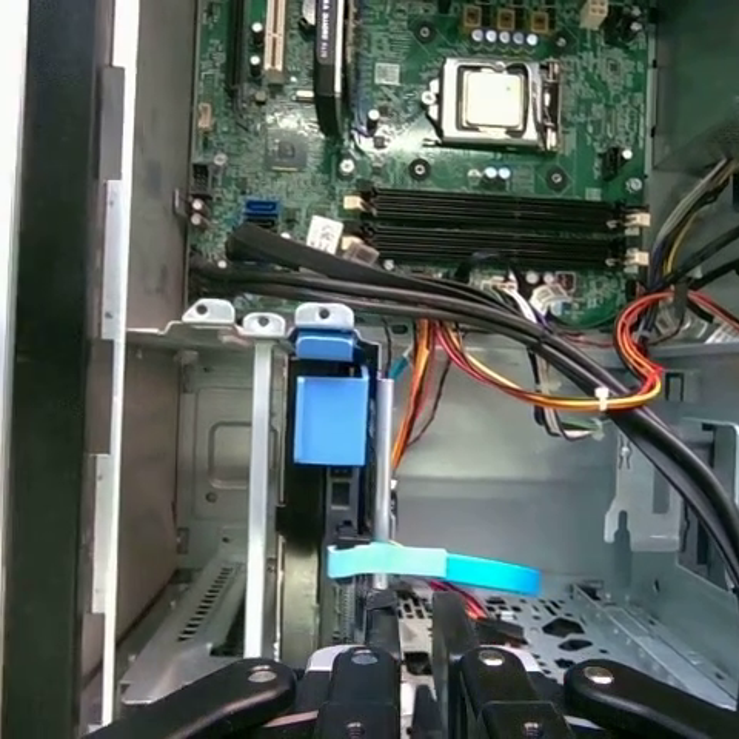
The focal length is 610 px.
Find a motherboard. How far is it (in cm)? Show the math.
Pixel: (431, 137)
Opposite edges: (192, 153), (643, 163)
Apparent span = sqrt((643 - 192)^2 + (163 - 153)^2) = 451 px
Actual span: about 24.3 cm
Distance = focal length * actual span / apparent span = 610 * 24.3 / 451 = 32.9 cm
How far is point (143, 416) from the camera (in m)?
0.264
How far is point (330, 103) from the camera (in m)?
0.265
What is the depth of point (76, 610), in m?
0.161
